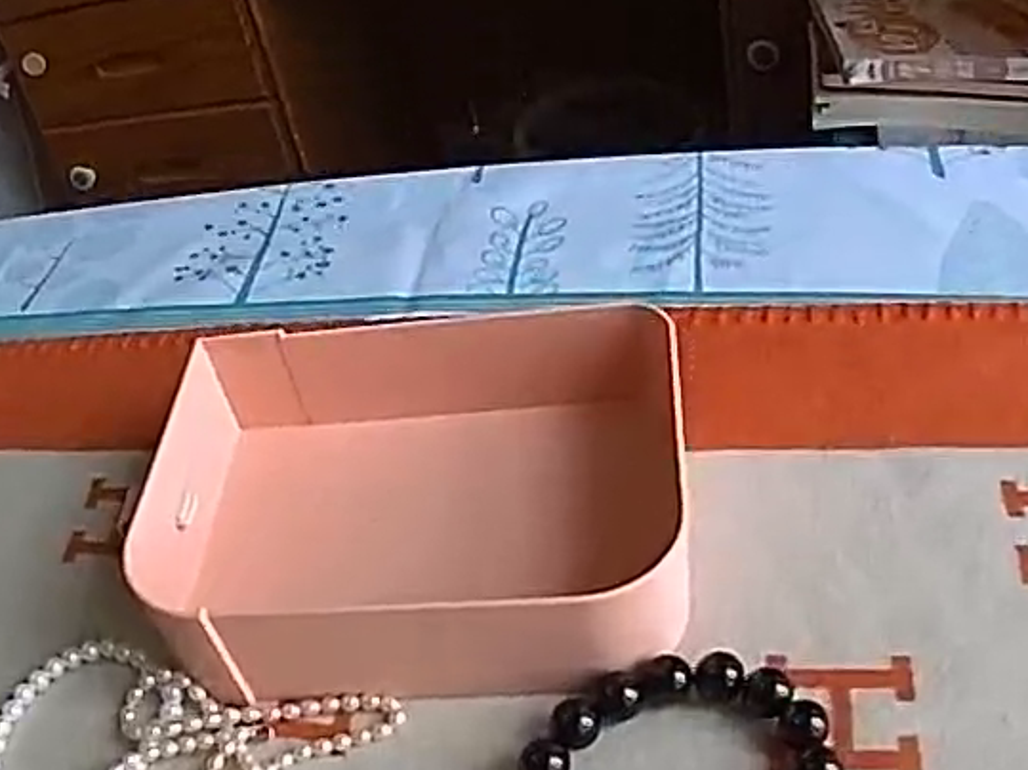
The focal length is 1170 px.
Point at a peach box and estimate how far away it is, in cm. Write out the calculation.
Position in the image: (435, 500)
Opposite edges: (128, 526), (686, 492)
Apparent size = √((686 − 128)² + (526 − 492)²) = 559 px
Real size ≈ 18.6 cm
Distance from the camera = focal length × real size / apparent size = 1170 × 18.6 / 559 = 38.9 cm
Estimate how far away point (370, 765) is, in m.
0.349
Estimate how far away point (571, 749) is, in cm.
33.0
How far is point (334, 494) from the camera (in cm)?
43.0
